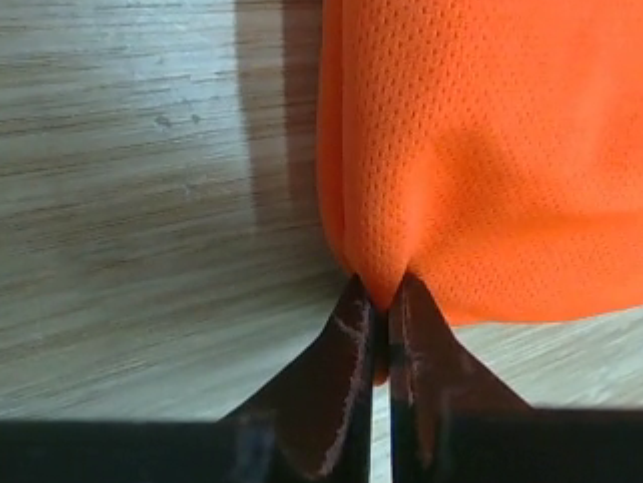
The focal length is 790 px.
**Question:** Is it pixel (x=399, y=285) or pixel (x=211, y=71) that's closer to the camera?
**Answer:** pixel (x=211, y=71)

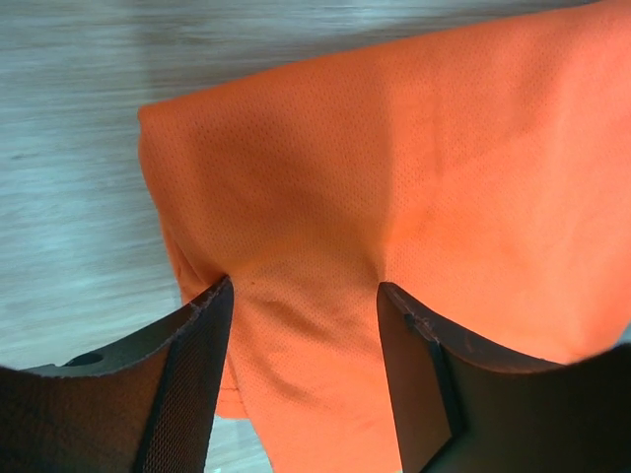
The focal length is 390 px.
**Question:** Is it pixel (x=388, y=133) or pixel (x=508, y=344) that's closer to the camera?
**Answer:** pixel (x=388, y=133)

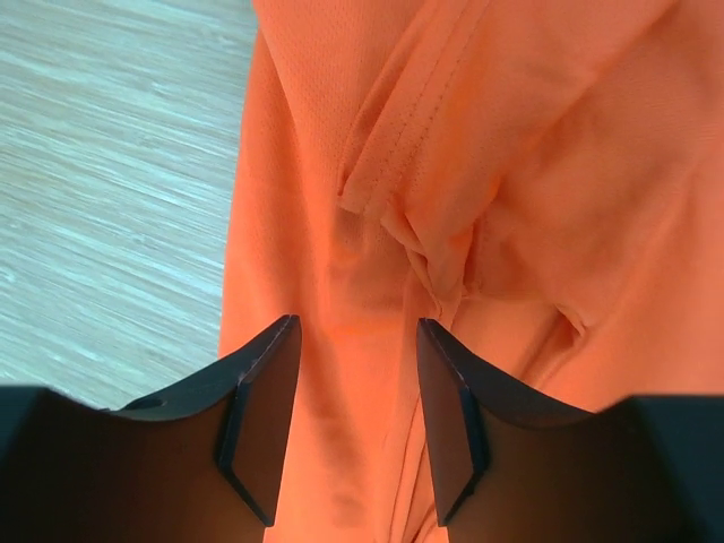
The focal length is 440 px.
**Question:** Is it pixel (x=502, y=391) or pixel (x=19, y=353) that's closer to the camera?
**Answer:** pixel (x=502, y=391)

